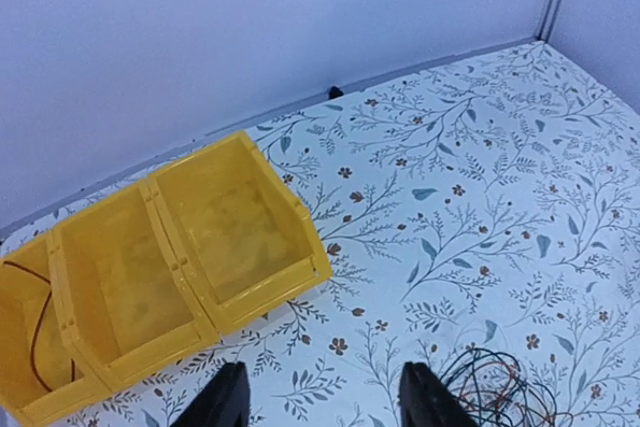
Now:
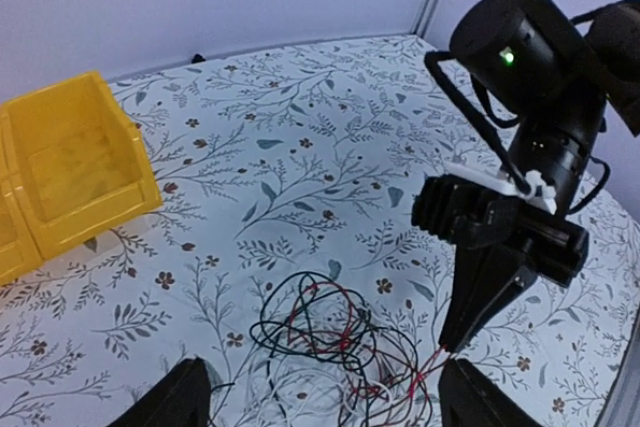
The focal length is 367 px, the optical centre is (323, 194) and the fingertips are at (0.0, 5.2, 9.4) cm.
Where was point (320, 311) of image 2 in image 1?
[477, 370]
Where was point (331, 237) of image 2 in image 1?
[488, 294]
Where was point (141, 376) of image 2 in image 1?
out of view
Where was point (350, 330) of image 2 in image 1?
[503, 387]
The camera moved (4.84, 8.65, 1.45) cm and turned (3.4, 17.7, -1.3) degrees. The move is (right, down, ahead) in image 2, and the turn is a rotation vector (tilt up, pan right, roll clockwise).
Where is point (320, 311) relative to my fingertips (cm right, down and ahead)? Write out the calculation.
In image 1: (477, 370)
Lens distortion: too large to triangulate
Depth ≈ 30.4 cm
Right of the camera ≈ -0.3 cm
Down from the camera ≈ 10.1 cm
From the fingertips = (right, down, depth) − fingertips = (-0.3, 10.1, 30.4) − (0.0, 5.2, 9.4) = (-0.3, 4.9, 21.0) cm
Between the fingers? no
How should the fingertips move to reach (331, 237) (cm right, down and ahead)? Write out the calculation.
In image 1: (488, 294)
Lens distortion: too large to triangulate
Depth ≈ 36.0 cm
Right of the camera = (x − centre x) × depth ÷ focal length = (331 − 323) × 36.0 ÷ 367 = 0.8 cm
Down from the camera = (y − centre y) × depth ÷ focal length = (237 − 194) × 36.0 ÷ 367 = 4.2 cm
From the fingertips = (right, down, depth) − fingertips = (0.8, 4.2, 36.0) − (0.0, 5.2, 9.4) = (0.8, -1.0, 26.6) cm
Between the fingers? no
